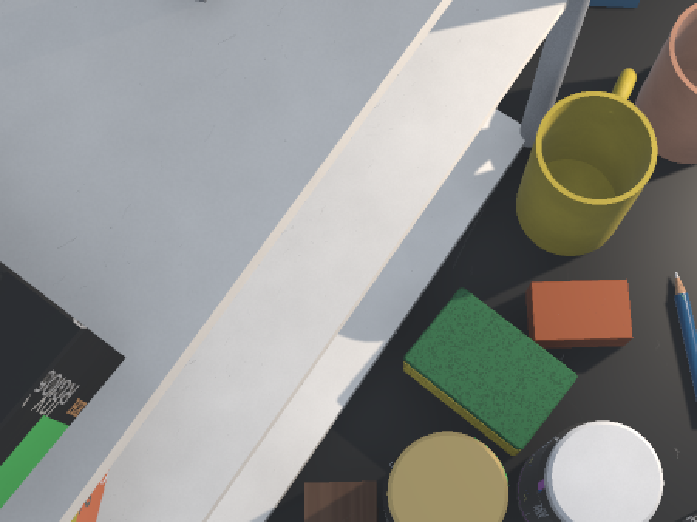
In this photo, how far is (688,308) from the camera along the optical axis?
627mm

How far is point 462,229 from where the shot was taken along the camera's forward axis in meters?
0.647

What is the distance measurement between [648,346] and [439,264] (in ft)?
0.453

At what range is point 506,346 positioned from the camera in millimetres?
597

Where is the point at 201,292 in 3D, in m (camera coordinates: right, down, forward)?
(-0.039, 0.009, 0.280)

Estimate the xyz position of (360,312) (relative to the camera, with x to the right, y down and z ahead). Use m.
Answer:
(0.008, 0.032, 0.635)

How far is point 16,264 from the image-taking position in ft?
0.934

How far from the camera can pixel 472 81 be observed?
1.590 ft

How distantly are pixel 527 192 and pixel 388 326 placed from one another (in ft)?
0.381

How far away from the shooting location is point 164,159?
29.1 cm

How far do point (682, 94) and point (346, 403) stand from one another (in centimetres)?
26.7

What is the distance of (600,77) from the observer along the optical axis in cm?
68.2

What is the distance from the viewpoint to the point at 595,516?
489 millimetres
